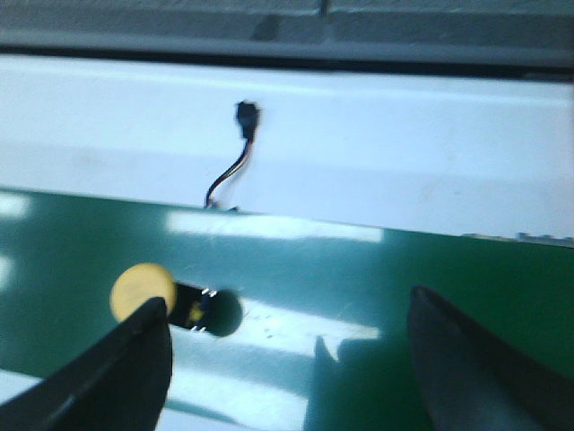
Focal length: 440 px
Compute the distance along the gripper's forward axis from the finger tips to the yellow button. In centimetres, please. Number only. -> 12.5
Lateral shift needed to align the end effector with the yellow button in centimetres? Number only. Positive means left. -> 8.4
